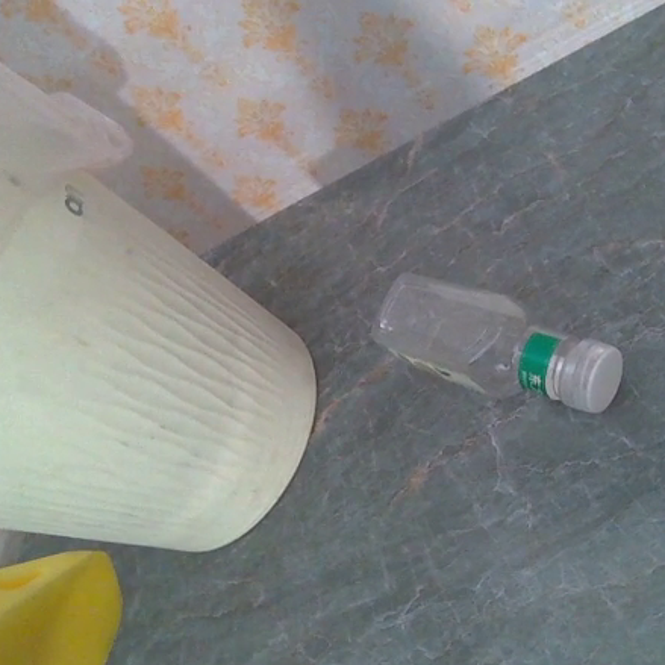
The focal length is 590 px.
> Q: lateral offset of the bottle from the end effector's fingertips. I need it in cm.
Right by 3.6cm
